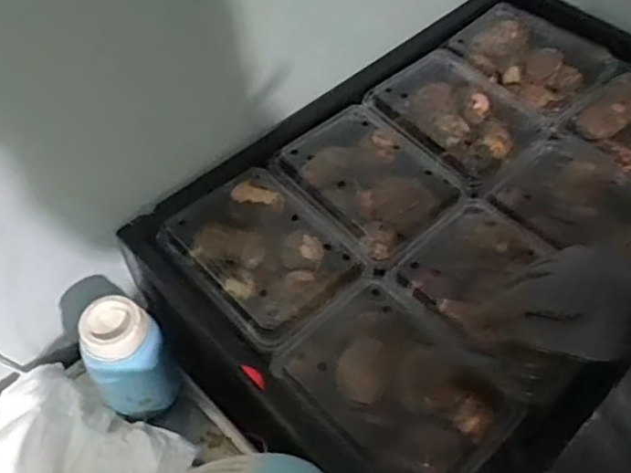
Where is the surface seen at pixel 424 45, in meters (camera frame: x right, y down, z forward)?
(0.125, -0.220, 0.739)

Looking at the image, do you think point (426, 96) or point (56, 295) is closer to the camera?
point (56, 295)

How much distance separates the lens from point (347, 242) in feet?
1.981

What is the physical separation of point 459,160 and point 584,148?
12.8 cm

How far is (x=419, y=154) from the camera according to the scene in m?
0.639

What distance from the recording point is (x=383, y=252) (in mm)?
599

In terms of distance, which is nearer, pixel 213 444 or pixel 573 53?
pixel 213 444

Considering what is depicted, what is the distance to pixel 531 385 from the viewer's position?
49.5 centimetres

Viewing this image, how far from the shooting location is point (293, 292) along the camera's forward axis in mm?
575

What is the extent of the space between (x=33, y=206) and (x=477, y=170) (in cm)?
41.1

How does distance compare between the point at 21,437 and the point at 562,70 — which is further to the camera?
the point at 562,70

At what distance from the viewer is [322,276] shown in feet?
1.888

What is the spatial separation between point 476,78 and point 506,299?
0.362 m

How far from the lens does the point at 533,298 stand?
0.432m

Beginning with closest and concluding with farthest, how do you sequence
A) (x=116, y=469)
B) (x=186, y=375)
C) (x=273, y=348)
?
(x=273, y=348) → (x=116, y=469) → (x=186, y=375)

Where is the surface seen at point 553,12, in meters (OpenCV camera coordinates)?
(0.281, -0.264, 0.757)

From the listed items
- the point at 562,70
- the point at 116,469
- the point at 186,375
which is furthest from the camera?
the point at 562,70

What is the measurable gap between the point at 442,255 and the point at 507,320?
153mm

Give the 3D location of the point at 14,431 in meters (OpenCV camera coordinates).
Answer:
(-0.272, 0.176, 0.578)

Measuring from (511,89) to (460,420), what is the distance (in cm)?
38.4

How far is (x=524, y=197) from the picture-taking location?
603 millimetres

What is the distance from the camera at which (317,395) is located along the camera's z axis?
497 mm

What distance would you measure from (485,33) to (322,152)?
0.868ft
